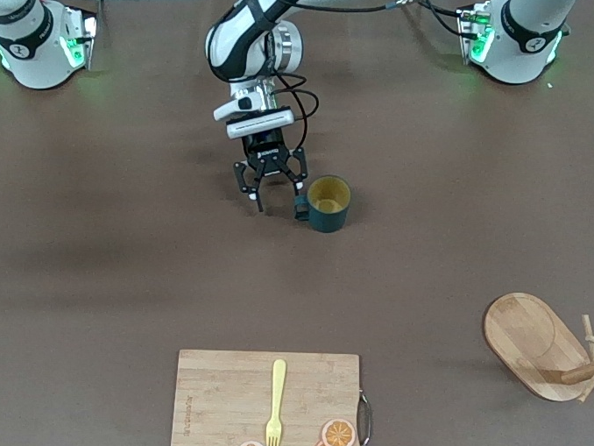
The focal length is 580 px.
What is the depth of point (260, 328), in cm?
109.2
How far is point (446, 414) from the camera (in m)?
1.02
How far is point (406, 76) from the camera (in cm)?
128.8
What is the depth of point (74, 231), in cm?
117.1
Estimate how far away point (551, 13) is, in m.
1.10
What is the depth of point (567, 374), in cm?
102.3
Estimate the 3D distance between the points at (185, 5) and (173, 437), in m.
0.98
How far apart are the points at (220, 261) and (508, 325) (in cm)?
55.9
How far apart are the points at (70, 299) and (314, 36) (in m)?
0.79
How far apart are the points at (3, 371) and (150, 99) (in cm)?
64.4
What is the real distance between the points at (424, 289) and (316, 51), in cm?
59.4
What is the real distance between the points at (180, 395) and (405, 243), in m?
0.52
